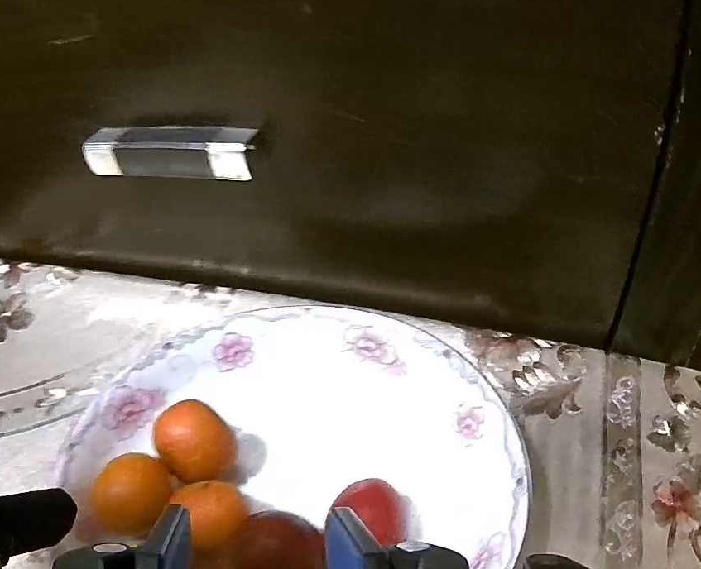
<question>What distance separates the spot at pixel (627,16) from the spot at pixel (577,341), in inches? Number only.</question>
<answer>6.4</answer>
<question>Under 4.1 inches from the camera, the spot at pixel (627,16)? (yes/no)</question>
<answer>No</answer>
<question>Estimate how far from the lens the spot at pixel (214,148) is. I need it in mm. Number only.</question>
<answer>267</answer>
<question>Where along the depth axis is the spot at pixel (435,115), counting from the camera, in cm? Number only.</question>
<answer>25.1</answer>
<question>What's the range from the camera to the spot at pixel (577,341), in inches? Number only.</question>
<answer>11.7</answer>
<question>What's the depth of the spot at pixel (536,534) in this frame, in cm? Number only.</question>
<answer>22.0</answer>
